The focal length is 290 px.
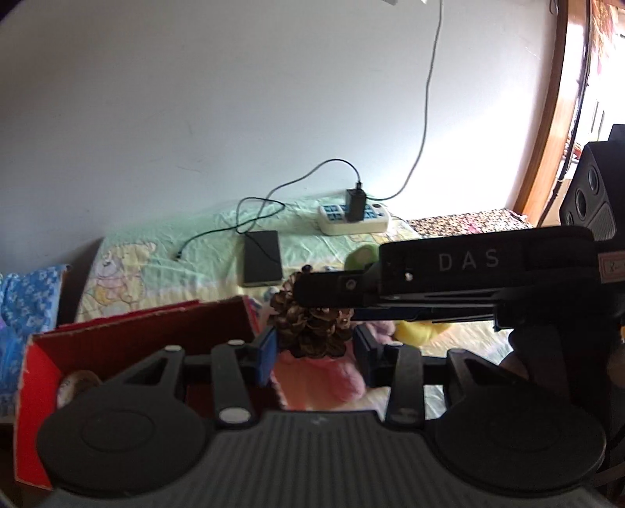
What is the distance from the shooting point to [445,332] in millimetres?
449

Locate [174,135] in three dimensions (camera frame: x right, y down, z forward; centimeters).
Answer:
(-32.5, -27.4, 53.9)

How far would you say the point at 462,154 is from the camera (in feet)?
2.990

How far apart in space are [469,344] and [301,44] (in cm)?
69.5

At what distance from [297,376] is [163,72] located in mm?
624

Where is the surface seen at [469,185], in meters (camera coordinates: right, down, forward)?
(0.586, -0.293, 1.025)

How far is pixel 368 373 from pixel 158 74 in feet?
2.134

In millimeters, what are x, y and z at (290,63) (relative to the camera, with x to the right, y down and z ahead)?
(-72, -440, 541)

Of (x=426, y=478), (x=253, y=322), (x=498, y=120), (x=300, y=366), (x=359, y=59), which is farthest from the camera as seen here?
(x=498, y=120)

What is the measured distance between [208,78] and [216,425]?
645 millimetres

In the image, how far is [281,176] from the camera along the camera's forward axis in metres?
0.713

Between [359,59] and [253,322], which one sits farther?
[359,59]

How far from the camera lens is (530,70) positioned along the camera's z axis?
0.779m

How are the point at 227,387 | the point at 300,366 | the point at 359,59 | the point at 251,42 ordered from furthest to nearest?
the point at 359,59 > the point at 251,42 > the point at 300,366 > the point at 227,387

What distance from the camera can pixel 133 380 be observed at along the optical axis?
7.0cm

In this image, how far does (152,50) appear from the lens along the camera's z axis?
0.400m

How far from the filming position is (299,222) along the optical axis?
684mm

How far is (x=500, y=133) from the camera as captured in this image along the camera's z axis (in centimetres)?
92.6

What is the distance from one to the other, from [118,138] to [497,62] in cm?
118.1

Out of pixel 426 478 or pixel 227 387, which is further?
pixel 227 387

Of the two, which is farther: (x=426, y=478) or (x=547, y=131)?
(x=547, y=131)

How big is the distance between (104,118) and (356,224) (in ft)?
2.038

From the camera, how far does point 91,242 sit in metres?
0.576
